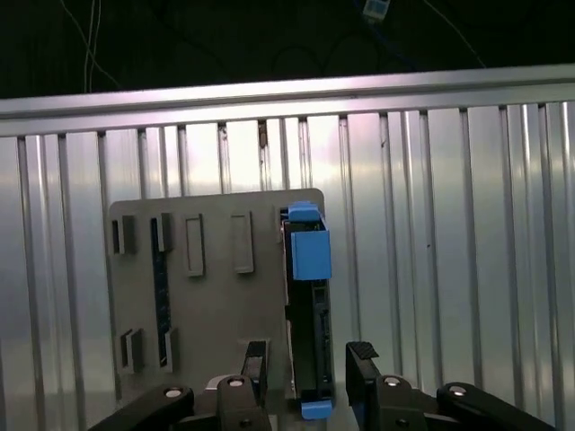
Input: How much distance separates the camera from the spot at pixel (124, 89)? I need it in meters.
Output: about 1.185 meters
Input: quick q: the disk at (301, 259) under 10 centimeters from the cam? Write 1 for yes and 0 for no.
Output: 0
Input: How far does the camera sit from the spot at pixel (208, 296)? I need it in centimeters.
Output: about 34.2 centimeters
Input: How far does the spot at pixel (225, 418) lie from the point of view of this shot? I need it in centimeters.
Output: about 9.6 centimeters
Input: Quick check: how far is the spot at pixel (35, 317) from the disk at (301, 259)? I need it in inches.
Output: about 12.4 inches
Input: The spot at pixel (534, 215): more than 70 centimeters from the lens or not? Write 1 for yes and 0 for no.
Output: 0
